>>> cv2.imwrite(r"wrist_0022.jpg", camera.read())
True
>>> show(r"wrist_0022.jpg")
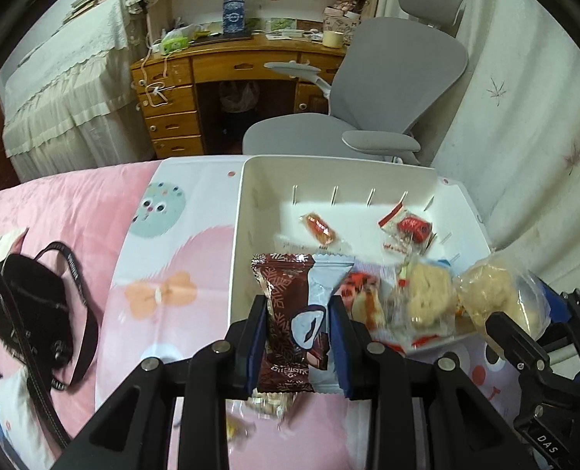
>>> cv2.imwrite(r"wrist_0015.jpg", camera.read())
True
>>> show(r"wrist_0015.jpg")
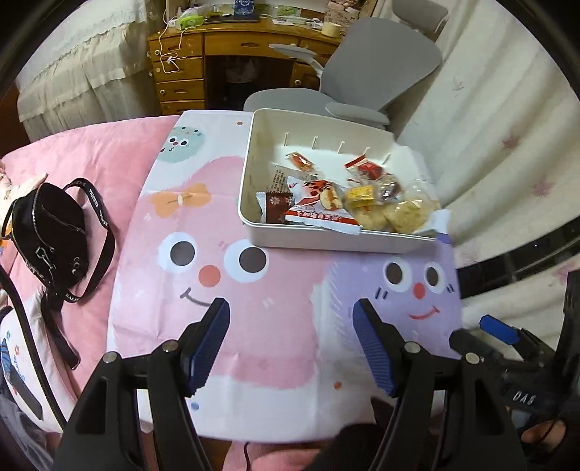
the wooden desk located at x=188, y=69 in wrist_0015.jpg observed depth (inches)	34.5
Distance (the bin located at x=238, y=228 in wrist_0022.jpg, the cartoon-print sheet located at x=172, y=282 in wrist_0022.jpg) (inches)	5.4
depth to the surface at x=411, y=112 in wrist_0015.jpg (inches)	22.0
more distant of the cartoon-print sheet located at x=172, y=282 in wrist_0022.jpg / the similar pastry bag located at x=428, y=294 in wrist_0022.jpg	cartoon-print sheet
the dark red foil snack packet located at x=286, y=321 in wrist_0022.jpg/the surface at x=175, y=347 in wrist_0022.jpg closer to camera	dark red foil snack packet located at x=286, y=321 in wrist_0022.jpg
